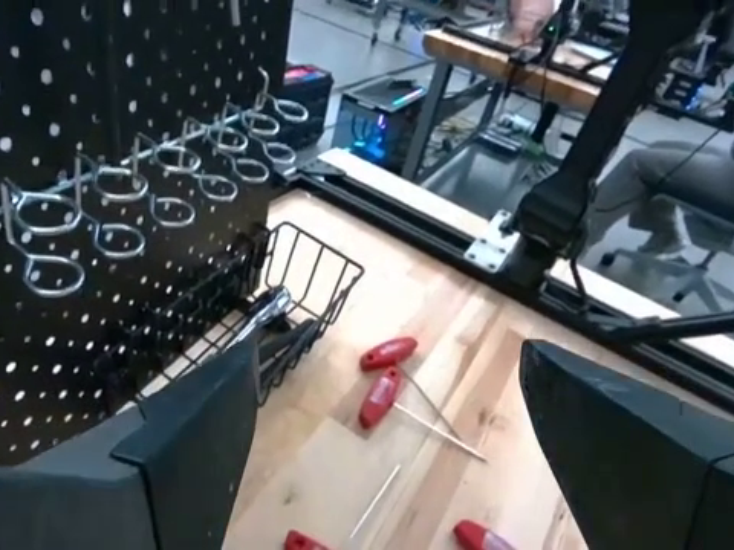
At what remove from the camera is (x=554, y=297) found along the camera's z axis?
2.273 feet

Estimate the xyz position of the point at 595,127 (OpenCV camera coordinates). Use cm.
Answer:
(26.3, -17.0, 57.6)

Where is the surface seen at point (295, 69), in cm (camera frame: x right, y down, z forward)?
(-38.8, -111.7, 268.2)

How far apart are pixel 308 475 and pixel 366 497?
0.05m

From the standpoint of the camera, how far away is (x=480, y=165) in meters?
3.08

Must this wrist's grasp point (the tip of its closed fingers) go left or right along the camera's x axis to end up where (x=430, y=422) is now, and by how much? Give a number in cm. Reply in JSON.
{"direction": "right", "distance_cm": 5.6}

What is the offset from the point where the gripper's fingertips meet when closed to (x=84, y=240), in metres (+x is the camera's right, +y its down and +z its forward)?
(-0.170, -0.040, 0.171)

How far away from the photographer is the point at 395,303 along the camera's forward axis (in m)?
0.62

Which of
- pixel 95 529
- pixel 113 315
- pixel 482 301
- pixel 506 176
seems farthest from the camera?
pixel 506 176

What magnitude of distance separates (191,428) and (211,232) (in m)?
0.36

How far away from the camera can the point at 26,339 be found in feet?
0.89

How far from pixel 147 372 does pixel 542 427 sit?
1.254ft

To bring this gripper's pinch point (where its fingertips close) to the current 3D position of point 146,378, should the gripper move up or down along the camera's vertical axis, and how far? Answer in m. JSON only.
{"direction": "down", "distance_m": 0.067}

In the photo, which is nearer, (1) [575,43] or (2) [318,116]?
(1) [575,43]

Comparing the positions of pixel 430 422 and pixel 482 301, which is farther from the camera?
pixel 482 301

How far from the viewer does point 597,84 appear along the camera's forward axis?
5.790 feet

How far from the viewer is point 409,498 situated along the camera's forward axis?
419 mm

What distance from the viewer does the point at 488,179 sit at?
295.8 cm

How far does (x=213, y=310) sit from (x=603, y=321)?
0.49m

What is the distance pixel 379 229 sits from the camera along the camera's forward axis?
750 millimetres

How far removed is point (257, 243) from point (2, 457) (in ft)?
0.89

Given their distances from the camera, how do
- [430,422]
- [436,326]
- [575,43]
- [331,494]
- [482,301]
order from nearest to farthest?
1. [331,494]
2. [430,422]
3. [436,326]
4. [482,301]
5. [575,43]

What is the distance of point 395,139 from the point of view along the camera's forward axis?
2250 millimetres

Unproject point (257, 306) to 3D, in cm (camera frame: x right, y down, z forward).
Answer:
(-11.1, 3.2, 49.8)

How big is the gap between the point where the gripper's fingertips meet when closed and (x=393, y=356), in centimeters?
42.6

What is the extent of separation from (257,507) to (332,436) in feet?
0.31
